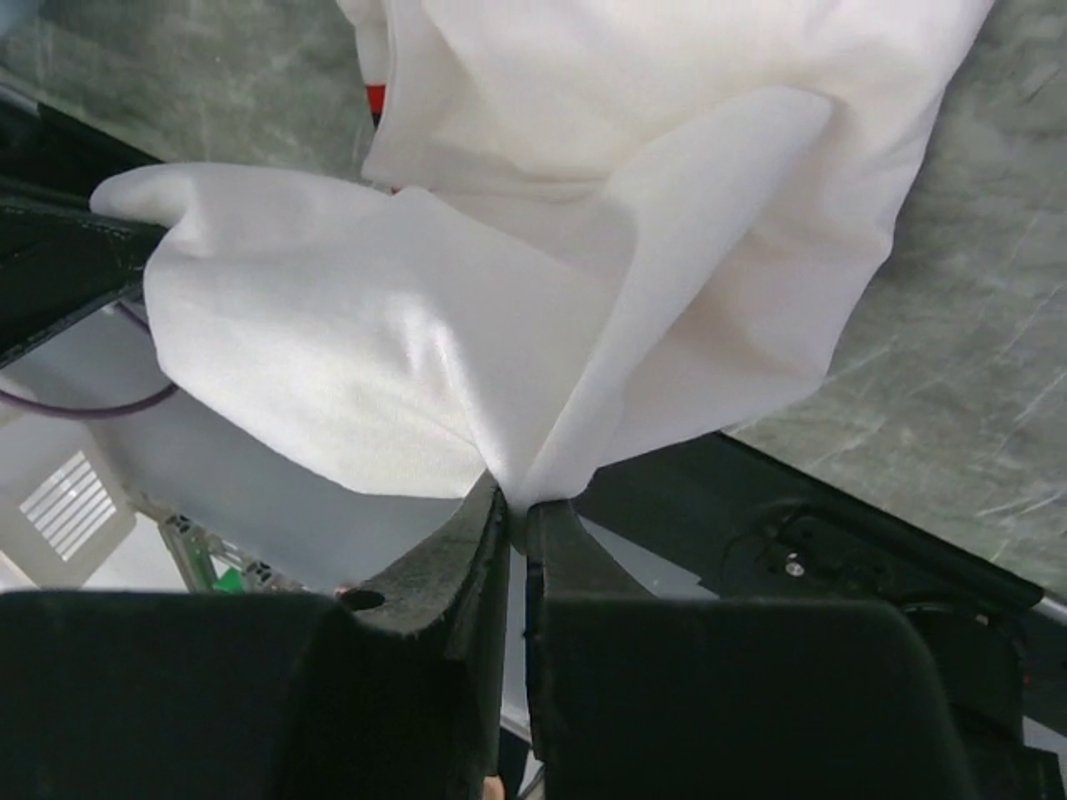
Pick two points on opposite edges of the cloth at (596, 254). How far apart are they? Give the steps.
Real size: about 24.7 cm
Edges: (155, 254), (887, 254)
Size in the image = 887 - 155 = 732 px
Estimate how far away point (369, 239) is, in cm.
17.8
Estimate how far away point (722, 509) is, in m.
0.374
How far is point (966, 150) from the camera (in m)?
0.219
